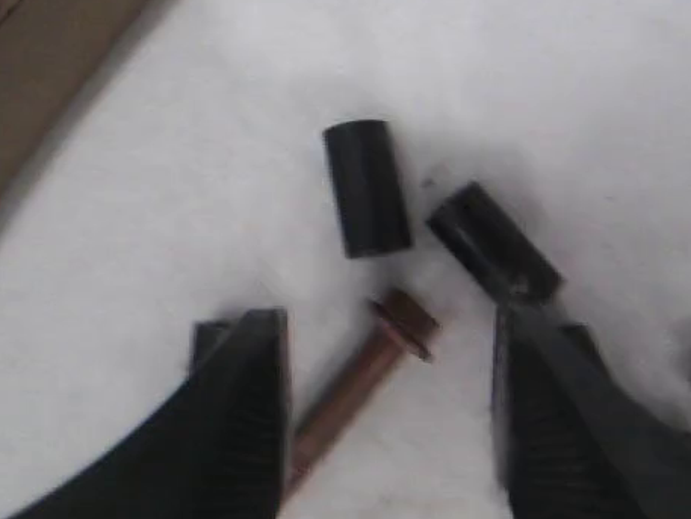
[request] Report the longest visible dimension of the sleeves. I need it in cm. Format: JSON
[reply] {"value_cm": 3.8}
[request] need width of the sleeves
I need it in cm. Format: JSON
[reply] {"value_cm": 2.0}
